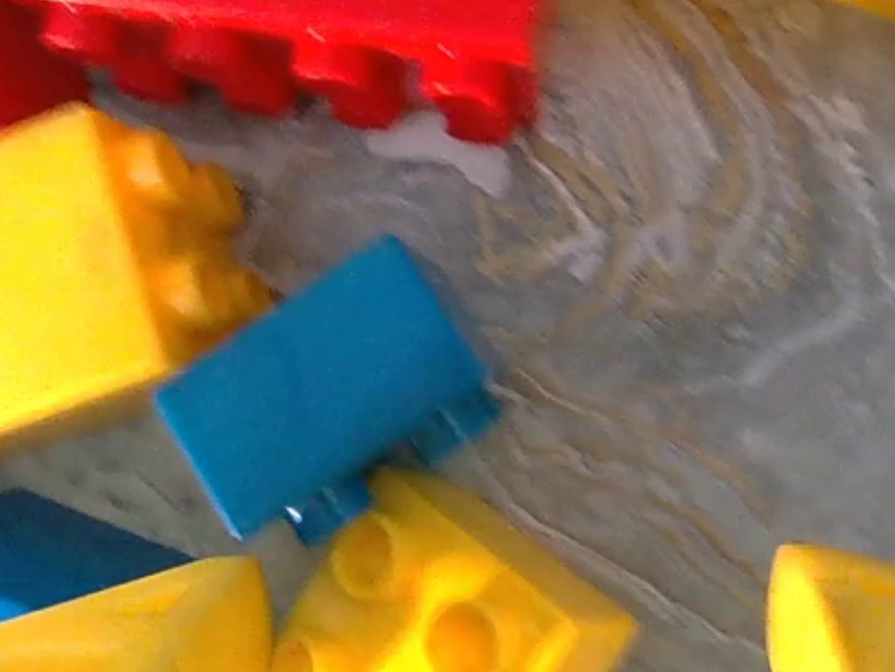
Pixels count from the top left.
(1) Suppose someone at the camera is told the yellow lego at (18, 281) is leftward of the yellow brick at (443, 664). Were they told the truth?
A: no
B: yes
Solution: B
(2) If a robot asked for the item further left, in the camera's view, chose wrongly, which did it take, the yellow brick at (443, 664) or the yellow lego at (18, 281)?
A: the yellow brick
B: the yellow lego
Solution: A
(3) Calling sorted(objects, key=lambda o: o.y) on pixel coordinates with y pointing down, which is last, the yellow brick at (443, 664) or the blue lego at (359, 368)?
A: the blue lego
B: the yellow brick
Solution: B
